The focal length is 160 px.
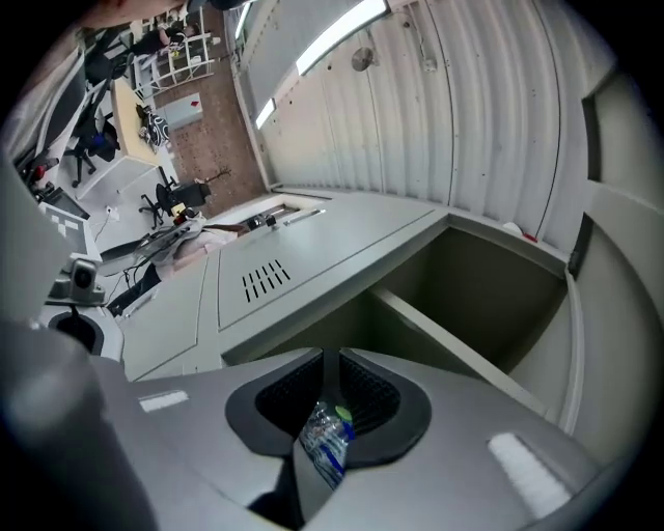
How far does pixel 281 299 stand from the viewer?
0.550 feet

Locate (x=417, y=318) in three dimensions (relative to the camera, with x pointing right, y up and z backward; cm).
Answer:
(10.5, -6.3, -17.3)

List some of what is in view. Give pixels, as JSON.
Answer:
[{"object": "bottle", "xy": [327, 441]}]

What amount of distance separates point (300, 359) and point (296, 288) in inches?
3.93

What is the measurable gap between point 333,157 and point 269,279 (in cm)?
233.4

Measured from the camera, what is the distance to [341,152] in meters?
1.77

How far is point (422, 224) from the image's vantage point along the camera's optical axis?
0.24m

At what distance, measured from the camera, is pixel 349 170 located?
1.85 metres

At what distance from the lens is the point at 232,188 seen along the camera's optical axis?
3489 mm

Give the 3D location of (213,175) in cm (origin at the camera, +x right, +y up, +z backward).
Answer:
(-298.0, 230.5, -304.7)

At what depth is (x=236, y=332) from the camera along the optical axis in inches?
5.50

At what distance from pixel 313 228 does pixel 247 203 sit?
13.886 feet

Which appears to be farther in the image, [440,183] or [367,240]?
[440,183]

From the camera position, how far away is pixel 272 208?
11.646ft

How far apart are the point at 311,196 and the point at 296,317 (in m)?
2.69

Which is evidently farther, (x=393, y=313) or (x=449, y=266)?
(x=449, y=266)

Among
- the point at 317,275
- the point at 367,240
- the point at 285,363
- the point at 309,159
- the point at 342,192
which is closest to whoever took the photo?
the point at 285,363

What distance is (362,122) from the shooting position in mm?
1285
